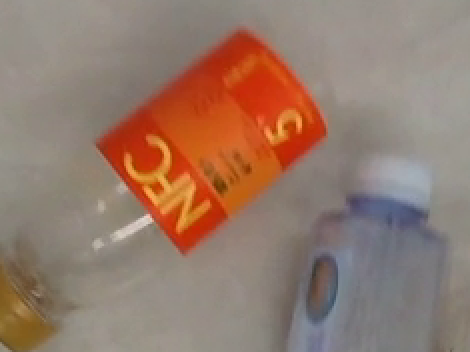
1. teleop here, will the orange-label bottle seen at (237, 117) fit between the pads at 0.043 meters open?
no
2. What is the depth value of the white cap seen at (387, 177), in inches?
About 12.1 inches.
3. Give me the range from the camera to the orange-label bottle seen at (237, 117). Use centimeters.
That's 29.8 centimeters.
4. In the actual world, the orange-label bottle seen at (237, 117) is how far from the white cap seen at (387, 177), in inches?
Around 2.5 inches.
